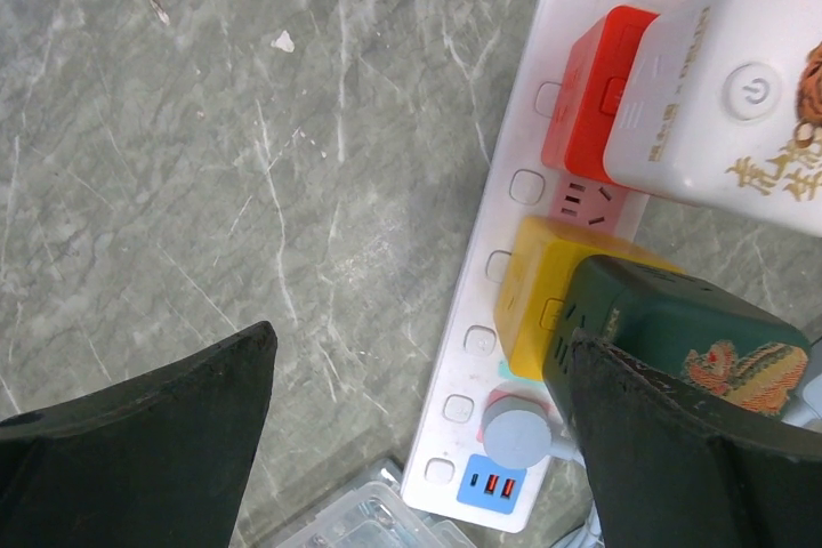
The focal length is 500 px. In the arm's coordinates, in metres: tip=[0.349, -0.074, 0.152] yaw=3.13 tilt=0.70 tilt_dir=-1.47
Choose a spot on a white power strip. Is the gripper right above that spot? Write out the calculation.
White power strip: pixel (474, 377)
Where the gripper would land: (453, 260)
Gap right in the picture ≈ 0.015 m
Gap up in the picture ≈ -0.060 m
Picture right, in the arm's axes = (cos(yaw), sin(yaw)) = (cos(3.13), sin(3.13)) = (-1.000, 0.012)
Picture up, in the arm's axes = (-sin(yaw), cos(yaw)) = (-0.012, -1.000)
Move = gap right · picture right + gap up · picture up = 0.015 · (-1.000, 0.012) + (-0.060) · (-0.012, -1.000) = (-0.014, 0.060) m
Goal = tip + move = (0.349, -0.074) + (-0.014, 0.060) = (0.335, -0.014) m
Length of the move = √((-0.014)² + 0.060²) = 0.062 m
Lined up (within 0.02 m)? 0.062 ≥ 0.02, so no
